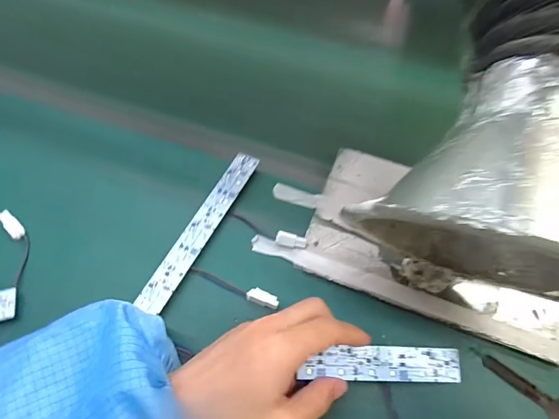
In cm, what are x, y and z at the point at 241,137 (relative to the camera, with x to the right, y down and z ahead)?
(-5.7, -10.8, 54.5)

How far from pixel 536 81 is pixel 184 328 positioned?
28.8cm

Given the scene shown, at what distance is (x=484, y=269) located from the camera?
0.969 feet

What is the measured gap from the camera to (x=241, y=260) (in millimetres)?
327

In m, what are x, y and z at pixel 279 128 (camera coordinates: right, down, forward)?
(-0.001, -0.123, 0.553)

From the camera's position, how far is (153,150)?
48.2cm

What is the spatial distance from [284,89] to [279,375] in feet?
1.417

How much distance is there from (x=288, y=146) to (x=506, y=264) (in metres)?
0.343

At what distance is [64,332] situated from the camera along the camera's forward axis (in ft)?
0.744

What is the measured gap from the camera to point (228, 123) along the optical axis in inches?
21.10

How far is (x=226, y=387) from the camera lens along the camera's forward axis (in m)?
0.219

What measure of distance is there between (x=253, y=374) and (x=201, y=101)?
403mm

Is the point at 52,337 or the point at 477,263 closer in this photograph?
the point at 52,337

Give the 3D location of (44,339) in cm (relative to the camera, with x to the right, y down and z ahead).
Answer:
(-14.9, 8.2, 22.3)

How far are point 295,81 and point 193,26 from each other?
0.552 ft

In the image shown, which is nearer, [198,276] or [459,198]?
[459,198]

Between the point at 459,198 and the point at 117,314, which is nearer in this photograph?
the point at 459,198

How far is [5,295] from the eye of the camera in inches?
11.48

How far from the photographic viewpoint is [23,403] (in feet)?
0.666

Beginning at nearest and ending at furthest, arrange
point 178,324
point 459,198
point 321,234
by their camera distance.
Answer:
point 459,198 < point 178,324 < point 321,234

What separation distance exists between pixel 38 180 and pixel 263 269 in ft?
1.849

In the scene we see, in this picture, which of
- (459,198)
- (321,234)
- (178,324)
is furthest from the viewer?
(321,234)

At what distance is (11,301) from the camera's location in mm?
291
